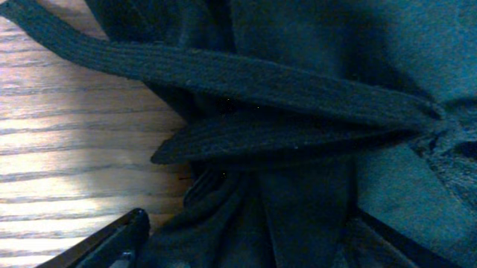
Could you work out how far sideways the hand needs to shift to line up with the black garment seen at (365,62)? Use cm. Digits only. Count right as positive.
5.7

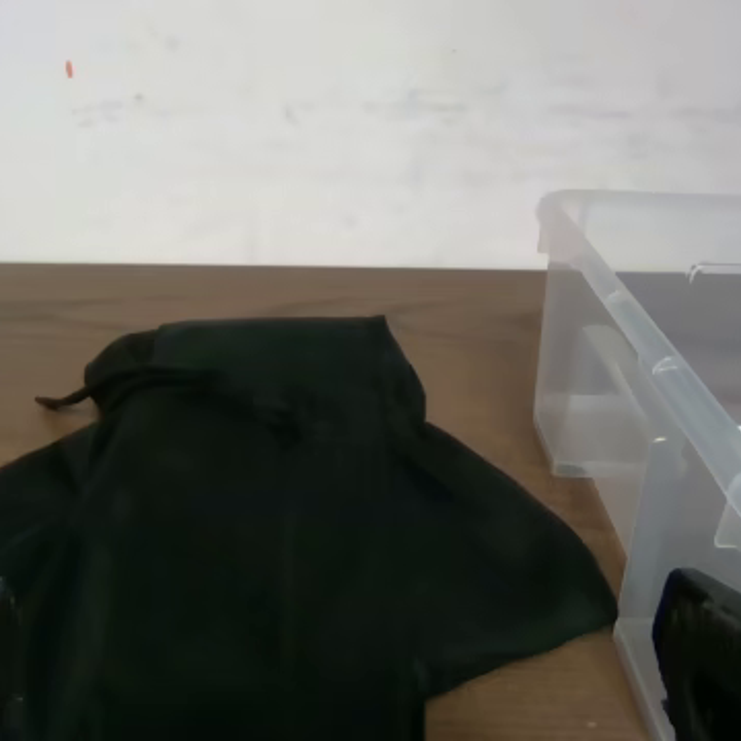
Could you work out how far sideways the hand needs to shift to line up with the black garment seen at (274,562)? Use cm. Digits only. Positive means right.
-2.0

